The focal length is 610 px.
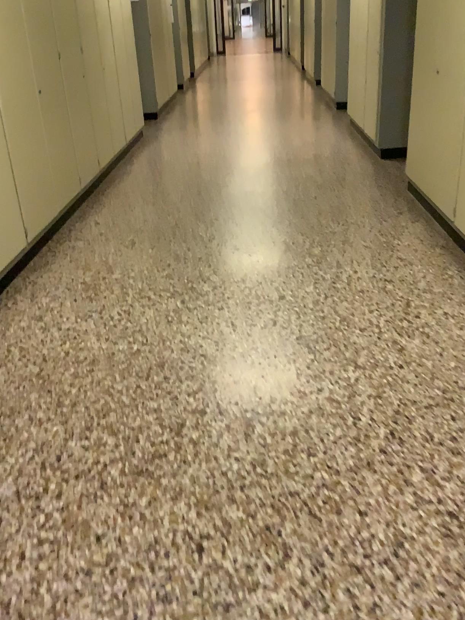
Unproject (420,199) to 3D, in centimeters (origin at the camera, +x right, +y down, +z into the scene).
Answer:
(136, -80, 438)

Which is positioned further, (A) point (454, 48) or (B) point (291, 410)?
(A) point (454, 48)

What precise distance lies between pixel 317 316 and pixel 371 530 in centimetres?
132

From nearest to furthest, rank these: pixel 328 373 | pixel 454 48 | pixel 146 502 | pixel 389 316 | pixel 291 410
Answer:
pixel 146 502 < pixel 291 410 < pixel 328 373 < pixel 389 316 < pixel 454 48

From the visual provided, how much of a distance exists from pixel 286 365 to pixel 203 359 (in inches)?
14.2

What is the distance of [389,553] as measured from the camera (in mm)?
1674

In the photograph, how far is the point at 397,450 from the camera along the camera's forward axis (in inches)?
80.4

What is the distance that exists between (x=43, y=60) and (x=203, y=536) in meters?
3.49

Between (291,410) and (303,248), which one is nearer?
(291,410)

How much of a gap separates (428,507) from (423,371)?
2.48 ft

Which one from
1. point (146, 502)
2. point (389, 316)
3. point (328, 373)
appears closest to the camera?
point (146, 502)

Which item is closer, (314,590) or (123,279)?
(314,590)

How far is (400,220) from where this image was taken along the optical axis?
4168 mm

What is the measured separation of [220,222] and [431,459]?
2.63 meters

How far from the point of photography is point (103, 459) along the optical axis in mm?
2090

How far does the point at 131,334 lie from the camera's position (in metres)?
2.88

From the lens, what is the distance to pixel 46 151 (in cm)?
404

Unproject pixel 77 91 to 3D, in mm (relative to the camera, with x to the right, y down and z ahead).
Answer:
(-1226, -1732, 4770)

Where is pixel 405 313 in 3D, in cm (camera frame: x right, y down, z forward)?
(83, 2, 290)

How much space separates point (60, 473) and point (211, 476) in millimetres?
506

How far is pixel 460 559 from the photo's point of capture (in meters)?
1.65

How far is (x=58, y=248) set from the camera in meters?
3.97

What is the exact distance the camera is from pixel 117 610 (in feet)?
5.13
